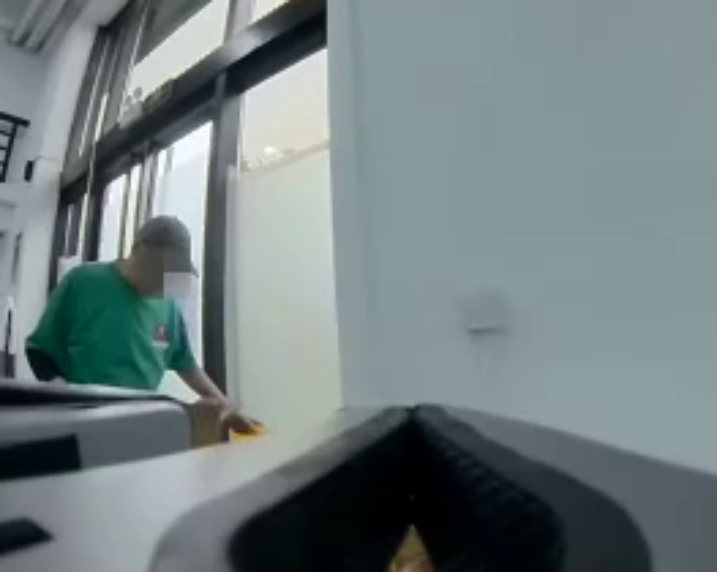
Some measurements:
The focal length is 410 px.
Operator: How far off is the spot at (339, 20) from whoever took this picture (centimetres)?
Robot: 112.2
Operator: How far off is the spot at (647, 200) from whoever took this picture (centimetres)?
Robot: 64.9
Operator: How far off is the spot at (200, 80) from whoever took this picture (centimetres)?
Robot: 201.6
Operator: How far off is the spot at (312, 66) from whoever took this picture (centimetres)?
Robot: 169.8
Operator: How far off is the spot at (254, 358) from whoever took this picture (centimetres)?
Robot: 173.9
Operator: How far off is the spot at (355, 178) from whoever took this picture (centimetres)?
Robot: 104.1
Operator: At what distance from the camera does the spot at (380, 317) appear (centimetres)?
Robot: 100.0
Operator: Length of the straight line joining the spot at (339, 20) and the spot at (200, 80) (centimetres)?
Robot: 123.3
